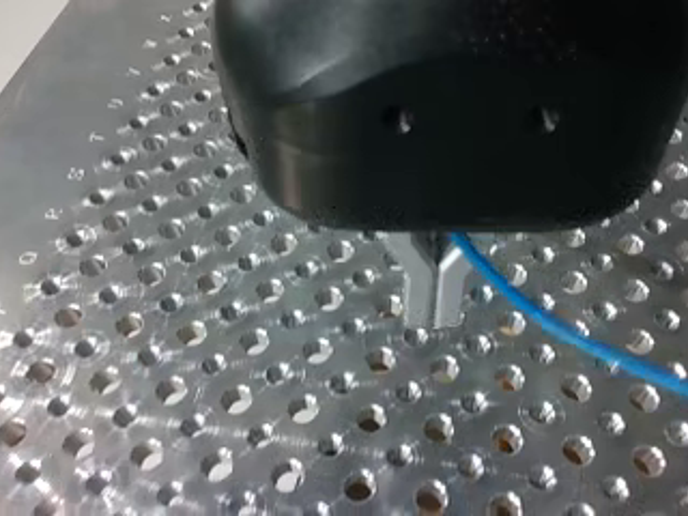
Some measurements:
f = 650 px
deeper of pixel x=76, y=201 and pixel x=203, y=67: pixel x=203, y=67
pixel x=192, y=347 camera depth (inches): 8.2
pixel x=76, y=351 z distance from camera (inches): 8.2
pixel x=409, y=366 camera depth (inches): 7.9
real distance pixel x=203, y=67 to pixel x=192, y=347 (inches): 5.3
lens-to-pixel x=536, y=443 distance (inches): 7.3
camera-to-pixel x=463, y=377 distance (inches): 7.8
